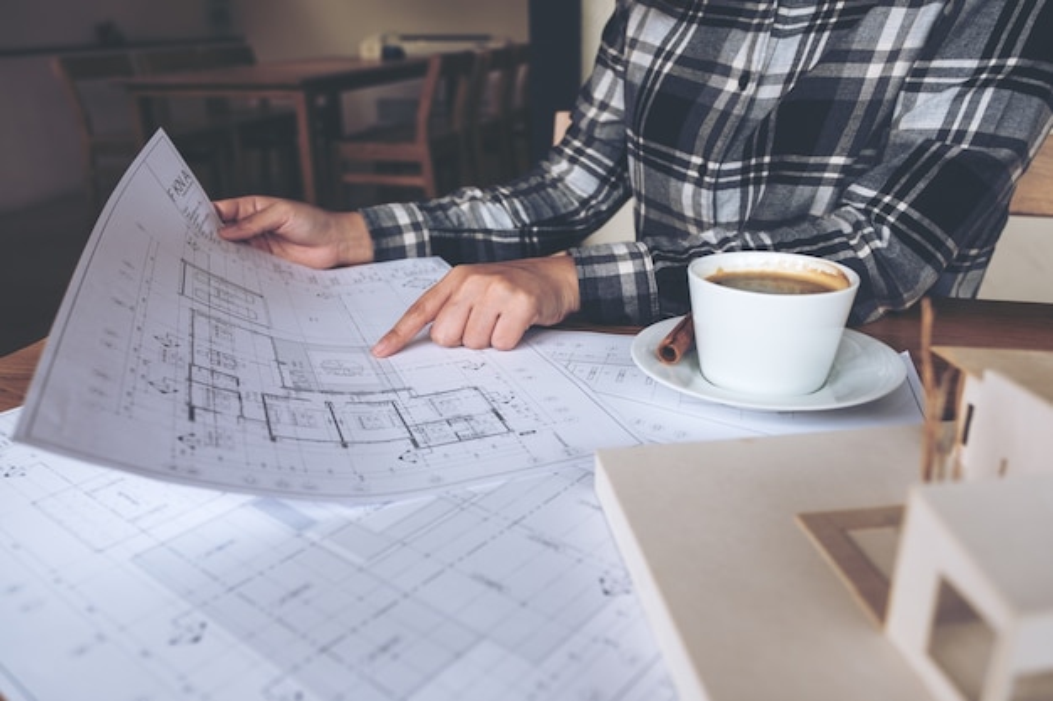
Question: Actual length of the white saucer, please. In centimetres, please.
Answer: roughly 16.6 centimeters

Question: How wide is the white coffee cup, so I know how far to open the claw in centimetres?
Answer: roughly 8.9 centimeters

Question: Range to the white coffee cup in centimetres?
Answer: roughly 71.3 centimeters

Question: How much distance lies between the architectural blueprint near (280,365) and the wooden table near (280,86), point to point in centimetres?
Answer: roughly 253.0 centimeters

